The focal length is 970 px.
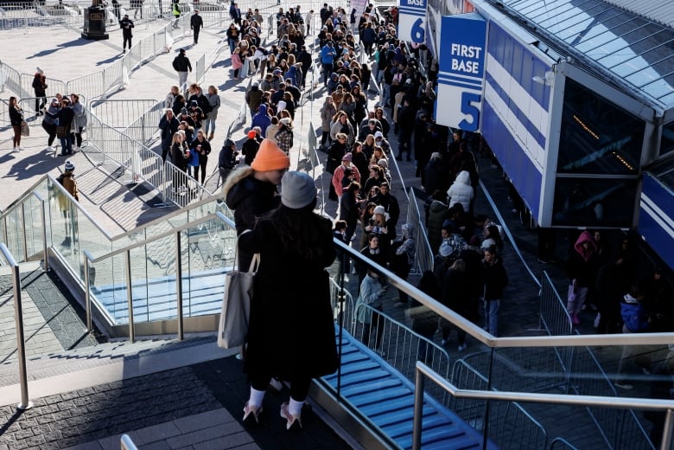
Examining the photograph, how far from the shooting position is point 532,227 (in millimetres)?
17359

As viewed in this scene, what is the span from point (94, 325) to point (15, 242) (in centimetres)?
350

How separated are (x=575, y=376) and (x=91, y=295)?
6931 mm

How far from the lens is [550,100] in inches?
529

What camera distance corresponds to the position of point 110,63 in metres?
36.1

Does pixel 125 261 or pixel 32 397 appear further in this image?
pixel 125 261

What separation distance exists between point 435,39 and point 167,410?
22.2 meters

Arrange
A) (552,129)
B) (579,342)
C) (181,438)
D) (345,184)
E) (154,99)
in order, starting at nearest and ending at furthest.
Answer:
(579,342)
(181,438)
(552,129)
(345,184)
(154,99)

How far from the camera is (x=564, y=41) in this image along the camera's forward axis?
57.9ft

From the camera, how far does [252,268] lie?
5.54m

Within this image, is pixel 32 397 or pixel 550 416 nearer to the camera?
pixel 550 416

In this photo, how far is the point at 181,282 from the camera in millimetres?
8258

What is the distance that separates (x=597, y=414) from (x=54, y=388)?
3.80 m

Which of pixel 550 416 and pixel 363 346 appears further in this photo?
pixel 363 346

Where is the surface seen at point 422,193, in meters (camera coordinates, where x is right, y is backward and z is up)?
(1.76, -19.95, 0.65)

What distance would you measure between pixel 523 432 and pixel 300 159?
57.6ft

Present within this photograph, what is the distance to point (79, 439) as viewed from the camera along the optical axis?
5.85 m

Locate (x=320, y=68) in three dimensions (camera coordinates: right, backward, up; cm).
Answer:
(-60, -3422, 552)

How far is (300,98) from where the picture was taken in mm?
27547

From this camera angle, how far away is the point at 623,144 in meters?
14.0

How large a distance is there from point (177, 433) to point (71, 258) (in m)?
6.65

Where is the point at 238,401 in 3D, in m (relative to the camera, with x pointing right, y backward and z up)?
(-0.63, -6.24, -1.13)

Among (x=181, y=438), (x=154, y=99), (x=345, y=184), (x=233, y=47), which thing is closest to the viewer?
(x=181, y=438)
